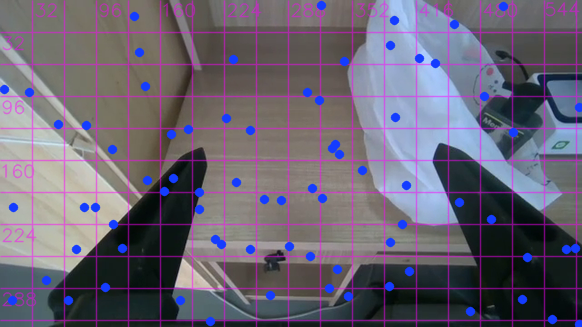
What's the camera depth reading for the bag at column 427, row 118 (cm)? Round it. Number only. 35
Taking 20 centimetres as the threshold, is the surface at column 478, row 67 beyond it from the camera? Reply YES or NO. YES
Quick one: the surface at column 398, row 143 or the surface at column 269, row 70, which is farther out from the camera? surface at column 269, row 70
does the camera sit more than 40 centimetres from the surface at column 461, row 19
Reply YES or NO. YES
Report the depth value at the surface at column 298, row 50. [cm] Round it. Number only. 58
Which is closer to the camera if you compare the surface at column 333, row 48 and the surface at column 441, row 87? surface at column 441, row 87
